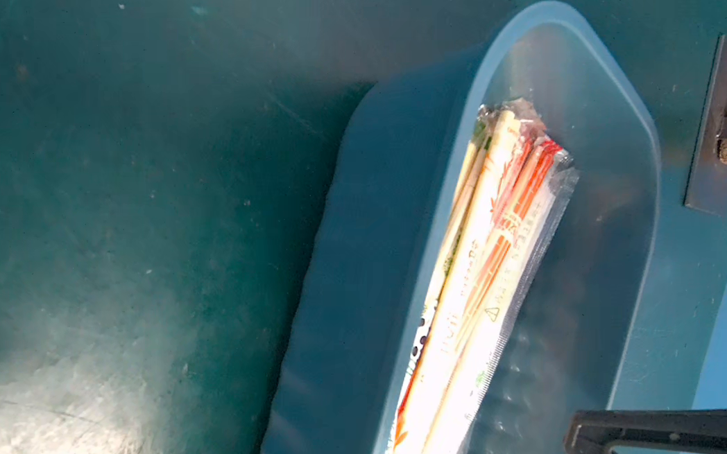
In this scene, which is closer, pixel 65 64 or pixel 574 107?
pixel 65 64

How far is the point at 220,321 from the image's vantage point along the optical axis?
0.508 ft

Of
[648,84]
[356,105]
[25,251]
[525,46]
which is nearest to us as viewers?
[25,251]

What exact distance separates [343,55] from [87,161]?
98 millimetres

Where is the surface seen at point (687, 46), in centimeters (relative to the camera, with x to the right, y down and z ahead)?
(24.6, -13.1, 41.3)

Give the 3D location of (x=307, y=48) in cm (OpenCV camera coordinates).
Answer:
(-2.1, -5.8, 16.5)

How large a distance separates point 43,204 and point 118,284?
3.0 cm

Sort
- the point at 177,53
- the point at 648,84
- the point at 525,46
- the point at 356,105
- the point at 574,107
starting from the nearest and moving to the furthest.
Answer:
the point at 177,53
the point at 525,46
the point at 356,105
the point at 574,107
the point at 648,84

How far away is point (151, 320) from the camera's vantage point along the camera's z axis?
0.138 m

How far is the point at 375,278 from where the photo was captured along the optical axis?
13.9 cm

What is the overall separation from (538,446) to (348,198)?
16.8 cm

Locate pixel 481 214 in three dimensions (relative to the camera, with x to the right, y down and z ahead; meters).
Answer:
(0.049, -0.004, 0.213)

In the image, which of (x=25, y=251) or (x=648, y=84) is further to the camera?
(x=648, y=84)

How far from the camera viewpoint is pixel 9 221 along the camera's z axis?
0.353 ft

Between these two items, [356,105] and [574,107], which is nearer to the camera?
[356,105]

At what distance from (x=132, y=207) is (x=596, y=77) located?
0.165 metres

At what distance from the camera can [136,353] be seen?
0.135m

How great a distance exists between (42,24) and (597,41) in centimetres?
16.9

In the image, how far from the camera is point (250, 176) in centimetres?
15.5

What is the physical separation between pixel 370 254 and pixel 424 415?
99mm

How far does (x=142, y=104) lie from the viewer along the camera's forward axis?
128 millimetres

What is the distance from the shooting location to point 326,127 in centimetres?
17.6

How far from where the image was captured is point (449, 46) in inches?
8.55
